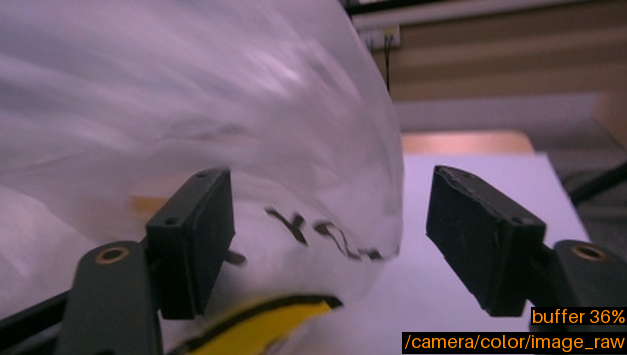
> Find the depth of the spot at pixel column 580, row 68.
4.0 ft.
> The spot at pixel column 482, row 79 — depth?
4.4 ft.
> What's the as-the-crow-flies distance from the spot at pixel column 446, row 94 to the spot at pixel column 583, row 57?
1.6 ft.
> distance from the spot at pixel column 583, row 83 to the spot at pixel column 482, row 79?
1.2 ft.
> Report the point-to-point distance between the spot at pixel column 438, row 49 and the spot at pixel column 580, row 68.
1.7 ft.
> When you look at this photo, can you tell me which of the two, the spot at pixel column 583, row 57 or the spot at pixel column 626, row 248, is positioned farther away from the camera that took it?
The spot at pixel column 583, row 57.
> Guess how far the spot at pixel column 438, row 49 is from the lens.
4.4 ft.
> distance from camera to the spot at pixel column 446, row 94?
4.6 ft.
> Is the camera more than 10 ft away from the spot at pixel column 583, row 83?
No.
